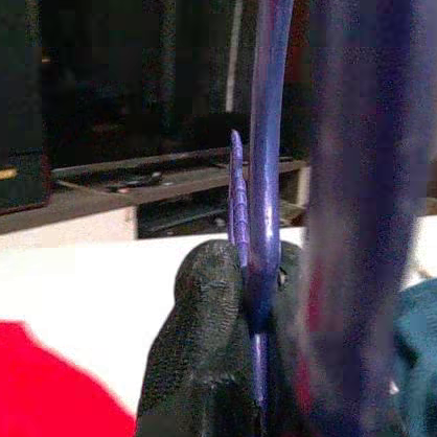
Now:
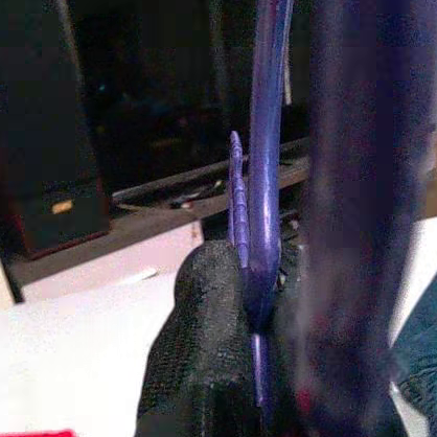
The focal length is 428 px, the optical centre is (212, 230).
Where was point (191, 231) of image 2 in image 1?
[125, 215]
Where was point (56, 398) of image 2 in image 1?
[16, 318]
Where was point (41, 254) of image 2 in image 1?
out of view
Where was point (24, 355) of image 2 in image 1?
out of view
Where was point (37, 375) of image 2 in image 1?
out of view
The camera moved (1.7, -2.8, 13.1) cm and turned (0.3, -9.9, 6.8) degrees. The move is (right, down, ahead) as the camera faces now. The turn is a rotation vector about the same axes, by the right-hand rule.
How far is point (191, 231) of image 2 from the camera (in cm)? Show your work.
In image 1: (125, 215)
Lens distortion: small
Without the rotation = (125, 215) rotated by (-0.3, 9.9, -6.8) degrees = (199, 223)
Parallax in x = 199 − 191 = 8 px, too small to triangulate
Depth by eye ≈ 130.8 cm
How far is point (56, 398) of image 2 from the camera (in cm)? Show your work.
In image 1: (16, 318)
Lens distortion: small
Without the rotation = (16, 318) rotated by (-0.3, 9.9, -6.8) degrees = (110, 332)
Parallax in y = 332 − 398 = -66 px
Pixels from centre = 332 − 230 = 102 px
Depth = (focal length × move down − pixels from centre × move ahead) / parallax = (428 × (-2.8) − 102 × 13.1) / (-66) = (-1198.4 − 1336.2) / (-66) = -2534.6 / (-66) = 38.4 cm
